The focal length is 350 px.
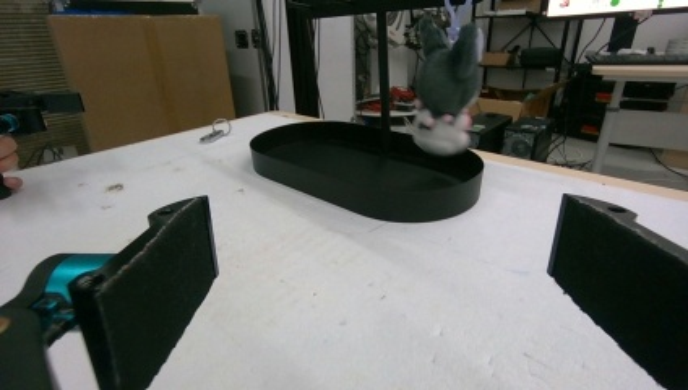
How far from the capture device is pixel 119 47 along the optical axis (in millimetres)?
1666

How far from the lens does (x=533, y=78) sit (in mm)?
2733

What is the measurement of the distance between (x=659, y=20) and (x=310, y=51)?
7.242 feet

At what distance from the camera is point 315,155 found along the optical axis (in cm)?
47.8

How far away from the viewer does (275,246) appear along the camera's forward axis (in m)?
0.286

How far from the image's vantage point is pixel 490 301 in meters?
0.219

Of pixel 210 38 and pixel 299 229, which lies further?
pixel 210 38

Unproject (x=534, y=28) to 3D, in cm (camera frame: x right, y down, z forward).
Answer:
(147.9, -128.6, 271.4)

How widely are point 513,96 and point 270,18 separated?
6.002 feet

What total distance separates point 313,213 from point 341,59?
2.300m

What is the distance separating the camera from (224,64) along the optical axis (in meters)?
1.978

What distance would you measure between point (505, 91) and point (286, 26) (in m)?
1.811

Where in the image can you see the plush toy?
[442, 77]

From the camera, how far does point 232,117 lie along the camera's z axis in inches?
82.70

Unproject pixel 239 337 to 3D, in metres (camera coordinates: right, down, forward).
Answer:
(-0.060, 0.082, 0.203)

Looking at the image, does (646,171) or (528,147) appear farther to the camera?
(646,171)

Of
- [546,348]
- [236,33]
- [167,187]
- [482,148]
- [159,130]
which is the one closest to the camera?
[546,348]

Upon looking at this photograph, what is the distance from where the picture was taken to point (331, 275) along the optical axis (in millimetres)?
249
